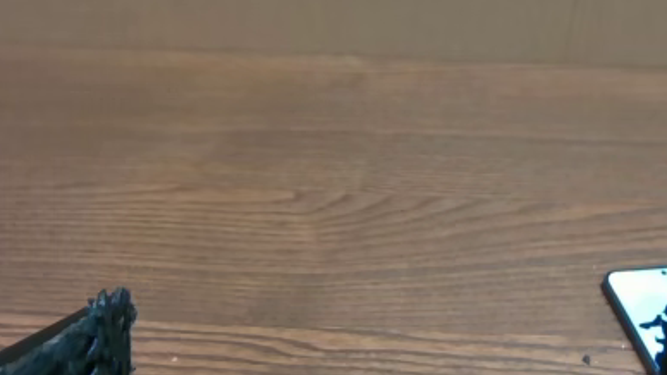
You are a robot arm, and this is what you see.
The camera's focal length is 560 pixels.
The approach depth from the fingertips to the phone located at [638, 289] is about 7.0 in.
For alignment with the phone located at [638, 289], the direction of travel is right.
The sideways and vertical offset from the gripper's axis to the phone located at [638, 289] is 5.4 in to the right and 5.8 in down.
